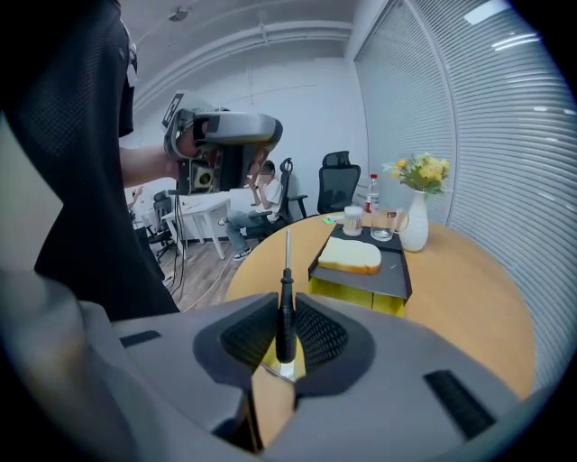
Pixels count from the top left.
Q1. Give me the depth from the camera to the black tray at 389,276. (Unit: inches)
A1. 9.3 in

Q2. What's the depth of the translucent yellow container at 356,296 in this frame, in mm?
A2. 269 mm

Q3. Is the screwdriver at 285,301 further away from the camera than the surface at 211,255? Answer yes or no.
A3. no

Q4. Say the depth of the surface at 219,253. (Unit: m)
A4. 1.667 m

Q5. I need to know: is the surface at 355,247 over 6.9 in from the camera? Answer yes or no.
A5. yes

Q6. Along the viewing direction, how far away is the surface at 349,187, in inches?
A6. 49.0 in

